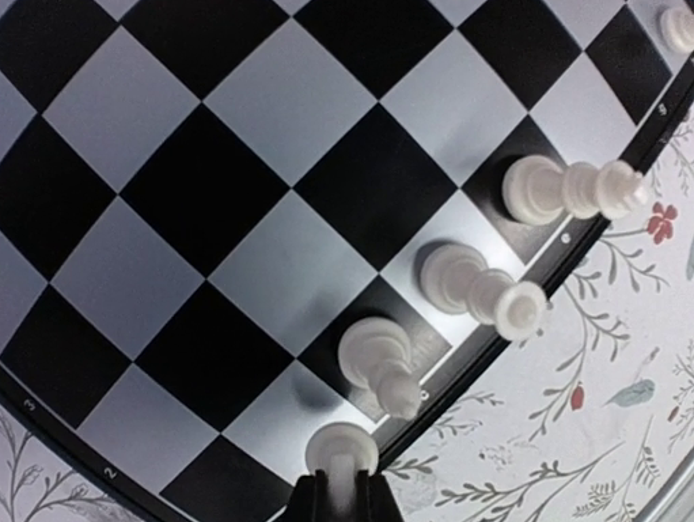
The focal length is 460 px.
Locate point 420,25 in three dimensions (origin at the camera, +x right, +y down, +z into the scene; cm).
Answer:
(2.0, -6.3, 11.2)

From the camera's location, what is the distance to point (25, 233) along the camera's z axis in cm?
10.3

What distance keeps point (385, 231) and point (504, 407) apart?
0.08 meters

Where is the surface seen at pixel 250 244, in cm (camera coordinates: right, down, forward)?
(-2.4, -0.4, 11.4)

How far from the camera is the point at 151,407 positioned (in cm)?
11.7

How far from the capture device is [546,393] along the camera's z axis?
0.518 feet

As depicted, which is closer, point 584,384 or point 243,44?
point 243,44

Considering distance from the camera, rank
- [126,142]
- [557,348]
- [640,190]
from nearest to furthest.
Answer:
[640,190]
[126,142]
[557,348]

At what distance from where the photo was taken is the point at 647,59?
0.13m

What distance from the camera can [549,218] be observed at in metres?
0.12

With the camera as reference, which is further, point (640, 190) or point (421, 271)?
point (421, 271)

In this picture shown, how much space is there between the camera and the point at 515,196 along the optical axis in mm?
117

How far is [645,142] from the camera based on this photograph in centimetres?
13.1

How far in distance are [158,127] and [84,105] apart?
22 millimetres

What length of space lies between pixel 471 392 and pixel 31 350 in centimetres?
14.0

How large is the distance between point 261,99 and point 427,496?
0.15 m

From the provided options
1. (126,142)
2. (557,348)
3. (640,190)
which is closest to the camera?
(640,190)

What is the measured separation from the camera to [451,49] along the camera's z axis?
11.5 cm

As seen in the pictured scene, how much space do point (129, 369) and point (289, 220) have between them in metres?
0.06

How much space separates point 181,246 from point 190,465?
0.06 meters

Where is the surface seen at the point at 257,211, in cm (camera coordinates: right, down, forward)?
(-2.2, -1.2, 11.3)

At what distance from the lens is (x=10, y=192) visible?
0.10m

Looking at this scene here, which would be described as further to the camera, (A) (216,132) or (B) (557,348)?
(B) (557,348)
